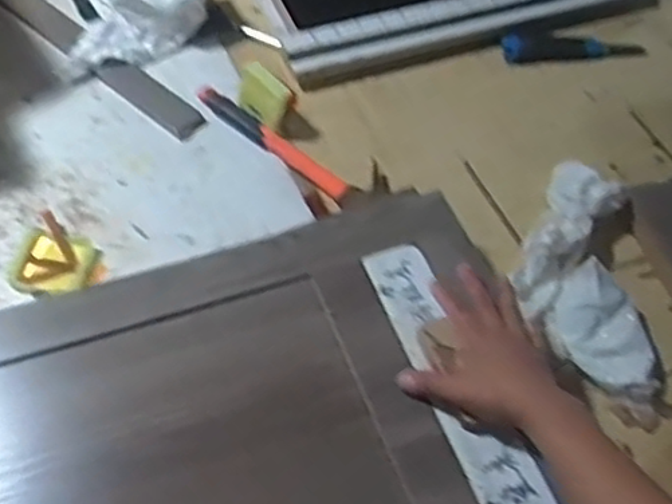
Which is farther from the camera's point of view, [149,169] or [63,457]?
[149,169]

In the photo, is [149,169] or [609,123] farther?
[609,123]

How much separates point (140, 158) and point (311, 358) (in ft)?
1.144

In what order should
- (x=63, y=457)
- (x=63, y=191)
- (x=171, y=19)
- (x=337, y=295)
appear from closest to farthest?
(x=63, y=457) < (x=337, y=295) < (x=63, y=191) < (x=171, y=19)

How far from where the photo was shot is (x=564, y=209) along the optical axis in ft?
2.791

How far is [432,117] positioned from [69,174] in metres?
0.410

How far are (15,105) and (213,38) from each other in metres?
0.246

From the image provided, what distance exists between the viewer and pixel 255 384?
664mm

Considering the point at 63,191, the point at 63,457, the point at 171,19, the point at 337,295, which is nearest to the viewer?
the point at 63,457

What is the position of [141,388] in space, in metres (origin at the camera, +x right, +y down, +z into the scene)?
(-0.159, 0.111, 0.652)

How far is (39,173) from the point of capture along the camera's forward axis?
2.819 feet

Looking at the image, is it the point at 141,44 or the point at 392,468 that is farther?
the point at 141,44

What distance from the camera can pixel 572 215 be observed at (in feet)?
2.759

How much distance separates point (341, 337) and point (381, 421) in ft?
0.278

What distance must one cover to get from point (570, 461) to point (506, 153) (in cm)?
42.1

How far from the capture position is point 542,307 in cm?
80.9

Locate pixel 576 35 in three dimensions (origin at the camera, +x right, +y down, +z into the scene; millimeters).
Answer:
(305, -276, 1039)

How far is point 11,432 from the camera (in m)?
0.626

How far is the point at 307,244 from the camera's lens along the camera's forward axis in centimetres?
76.3

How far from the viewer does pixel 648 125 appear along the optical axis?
0.995m

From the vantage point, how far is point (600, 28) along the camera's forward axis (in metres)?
1.036

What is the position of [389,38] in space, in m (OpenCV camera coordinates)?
(0.065, -0.259, 0.976)

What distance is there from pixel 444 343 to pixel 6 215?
18.61 inches
